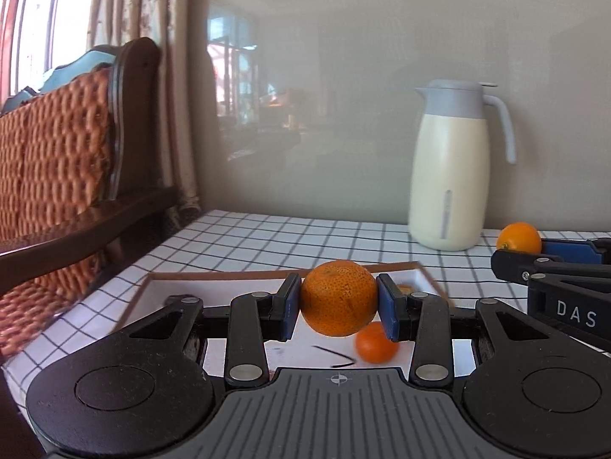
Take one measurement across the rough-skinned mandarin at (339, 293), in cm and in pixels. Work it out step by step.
True size ≈ 3.5 cm
Opposite edges: (339, 260), (339, 337)
Size in the image = 337 - 260 = 77 px
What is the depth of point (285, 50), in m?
0.589
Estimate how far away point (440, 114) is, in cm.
45.5
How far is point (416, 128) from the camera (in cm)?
58.7
